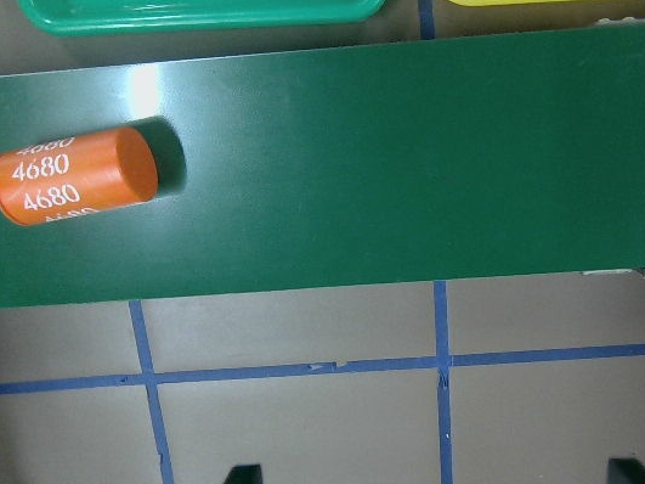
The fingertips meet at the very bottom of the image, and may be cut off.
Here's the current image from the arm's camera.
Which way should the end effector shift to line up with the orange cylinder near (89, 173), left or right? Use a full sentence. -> Compared with the jaws, the orange cylinder near (89, 173) is off to the left.
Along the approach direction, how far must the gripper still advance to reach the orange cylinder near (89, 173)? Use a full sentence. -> Only counting the approach direction, the orange cylinder near (89, 173) is forward of the fingertip plane by 18.4 cm.
